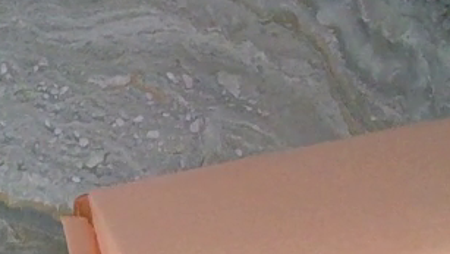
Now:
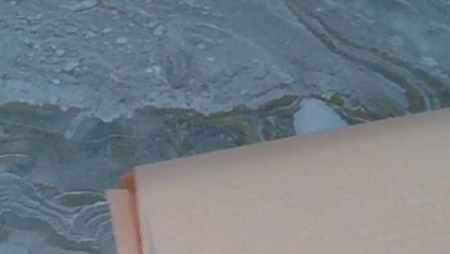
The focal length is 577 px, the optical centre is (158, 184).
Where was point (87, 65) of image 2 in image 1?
[111, 162]
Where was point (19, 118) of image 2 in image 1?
[33, 221]
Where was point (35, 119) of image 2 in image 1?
[50, 225]
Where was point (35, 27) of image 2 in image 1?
[59, 105]
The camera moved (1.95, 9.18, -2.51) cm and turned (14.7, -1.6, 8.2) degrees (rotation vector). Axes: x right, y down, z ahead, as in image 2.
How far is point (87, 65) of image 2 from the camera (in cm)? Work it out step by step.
Match in image 1: (111, 162)
Lens distortion: small
Corrected for the turn = (111, 162) rotated by (-14.7, 1.6, -8.2) degrees = (134, 318)
Parallax in y = 318 − 65 = 253 px
Pixels from centre = 318 − 184 = 134 px
Depth = (focal length × move down − pixels from centre × move ahead) ÷ parallax = (577 × 9.18 − 134 × (-2.51)) ÷ 253 = (5296.86 − (-336.34)) ÷ 253 = 5633.2 ÷ 253 = 22.3 cm
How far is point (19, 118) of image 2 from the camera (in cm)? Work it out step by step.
Match in image 1: (33, 221)
Lens distortion: small
Corrected for the turn = (33, 221) rotated by (-14.7, 1.6, -8.2) degrees = (61, 392)
Parallax in y = 392 − 118 = 274 px
Pixels from centre = 392 − 184 = 208 px
Depth = (focal length × move down − pixels from centre × move ahead) ÷ parallax = (577 × 9.18 − 208 × (-2.51)) ÷ 274 = (5296.86 − (-522.08)) ÷ 274 = 5818.94 ÷ 274 = 21.2 cm
